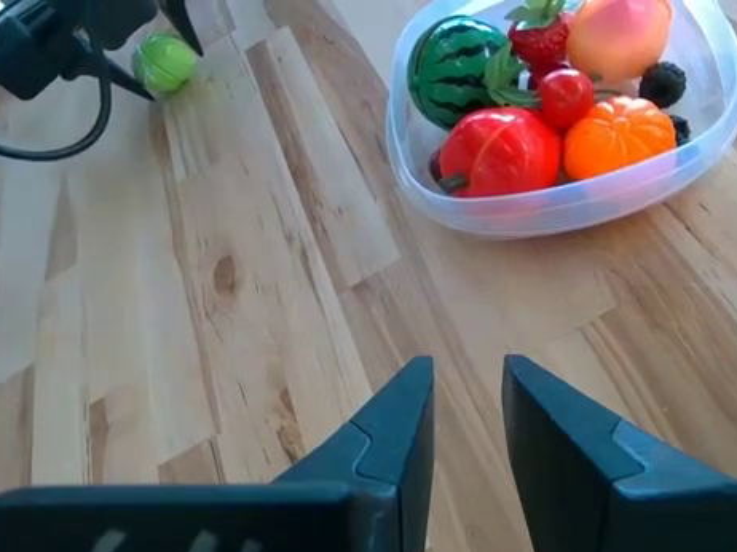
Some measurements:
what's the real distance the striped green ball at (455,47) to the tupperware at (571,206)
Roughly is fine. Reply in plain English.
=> Going straight from the striped green ball at (455,47) to the tupperware at (571,206) covers 115 millimeters.
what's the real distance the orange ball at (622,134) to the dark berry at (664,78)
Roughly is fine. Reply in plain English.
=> Going straight from the orange ball at (622,134) to the dark berry at (664,78) covers 53 millimeters.
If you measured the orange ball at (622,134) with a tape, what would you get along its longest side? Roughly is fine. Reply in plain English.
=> In the real world, the longest dimension of the orange ball at (622,134) is about 52 millimeters.
